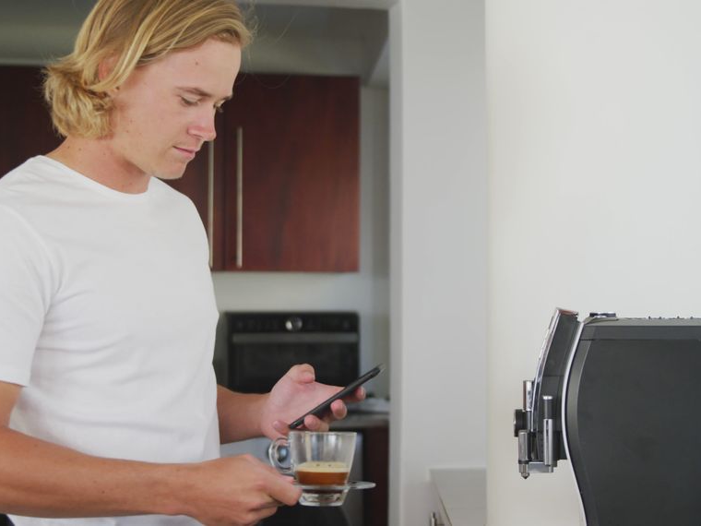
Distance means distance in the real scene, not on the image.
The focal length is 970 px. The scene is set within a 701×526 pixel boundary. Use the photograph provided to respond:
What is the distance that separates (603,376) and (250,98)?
10.8ft

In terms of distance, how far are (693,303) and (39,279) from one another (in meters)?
0.90

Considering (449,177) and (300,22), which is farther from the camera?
(300,22)

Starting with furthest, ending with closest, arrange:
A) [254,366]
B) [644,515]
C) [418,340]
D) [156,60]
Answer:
[254,366] → [418,340] → [156,60] → [644,515]

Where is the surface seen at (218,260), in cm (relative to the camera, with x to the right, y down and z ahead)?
(-57, -1, 418)

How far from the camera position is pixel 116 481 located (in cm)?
114

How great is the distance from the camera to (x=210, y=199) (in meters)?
4.15

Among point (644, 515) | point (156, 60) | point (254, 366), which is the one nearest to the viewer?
point (644, 515)

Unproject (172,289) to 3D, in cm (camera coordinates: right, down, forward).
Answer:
(-25, 4, 136)

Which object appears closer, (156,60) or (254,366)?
(156,60)

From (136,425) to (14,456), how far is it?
22 centimetres

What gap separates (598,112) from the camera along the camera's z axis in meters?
1.42

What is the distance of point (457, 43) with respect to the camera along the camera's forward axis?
3008mm

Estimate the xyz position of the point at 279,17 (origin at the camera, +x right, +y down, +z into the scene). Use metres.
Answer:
(-0.30, -1.04, 4.14)

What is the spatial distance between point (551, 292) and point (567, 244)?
0.08 m

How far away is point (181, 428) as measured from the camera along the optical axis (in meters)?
1.35

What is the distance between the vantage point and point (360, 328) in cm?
455

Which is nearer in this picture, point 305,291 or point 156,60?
point 156,60

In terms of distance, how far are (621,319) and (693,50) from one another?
0.50 m

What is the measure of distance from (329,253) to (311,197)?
0.25 m

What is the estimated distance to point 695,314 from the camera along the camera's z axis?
1.40 m

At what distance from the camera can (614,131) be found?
1.42 m

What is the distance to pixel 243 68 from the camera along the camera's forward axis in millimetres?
4179
